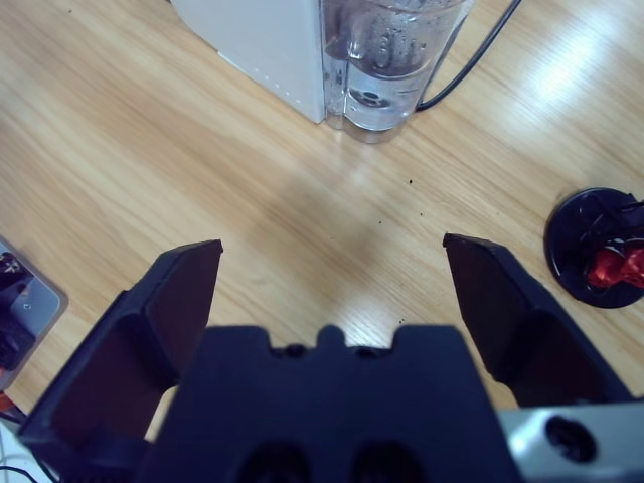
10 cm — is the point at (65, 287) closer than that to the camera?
No

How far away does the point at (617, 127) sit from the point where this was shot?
~28.6 cm

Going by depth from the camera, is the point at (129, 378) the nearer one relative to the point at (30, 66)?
Yes

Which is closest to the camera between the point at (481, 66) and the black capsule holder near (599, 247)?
The black capsule holder near (599, 247)

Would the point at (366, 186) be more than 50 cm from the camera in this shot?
No

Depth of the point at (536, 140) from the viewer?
~28.5 cm

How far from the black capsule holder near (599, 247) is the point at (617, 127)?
~13.7 cm

